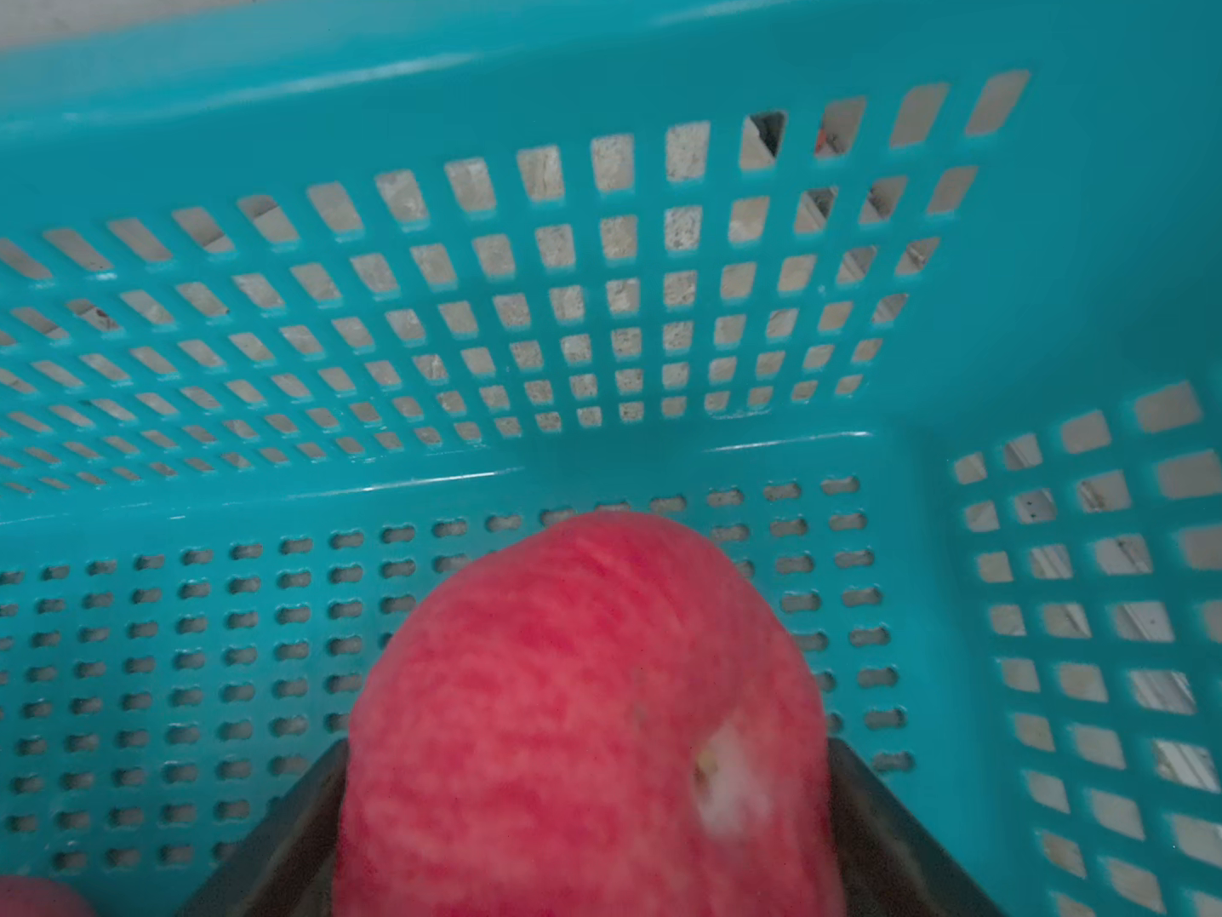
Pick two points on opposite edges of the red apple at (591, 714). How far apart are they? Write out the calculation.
Real size ≈ 6.8 cm
Endpoints: (351, 714), (824, 714)
Apparent size = 824 - 351 = 473 px
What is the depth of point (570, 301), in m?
0.12
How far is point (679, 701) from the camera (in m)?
0.07
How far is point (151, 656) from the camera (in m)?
0.16
